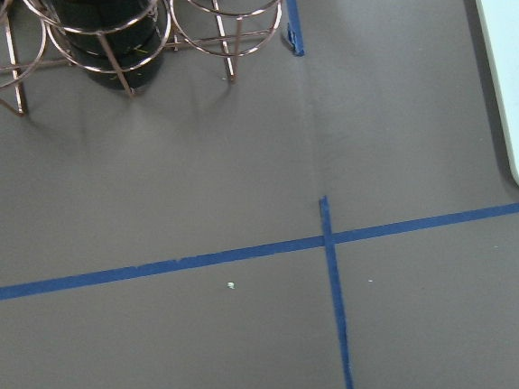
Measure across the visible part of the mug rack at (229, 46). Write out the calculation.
Real span ≈ 21.3 cm
Edges: (6, 47), (262, 47)
Span in pixels = 262 - 6 = 256 px
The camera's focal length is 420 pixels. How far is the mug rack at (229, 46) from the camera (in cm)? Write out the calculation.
Depth = focal length × real span / span in pixels = 420 × 21.3 / 256 = 34.9 cm
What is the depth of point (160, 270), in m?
0.349
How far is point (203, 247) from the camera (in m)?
0.359
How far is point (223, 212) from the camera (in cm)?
36.6
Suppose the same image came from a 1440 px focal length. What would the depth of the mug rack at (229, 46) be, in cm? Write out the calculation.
Depth = focal length × real span / span in pixels = 1440 × 21.3 / 256 = 119.8 cm
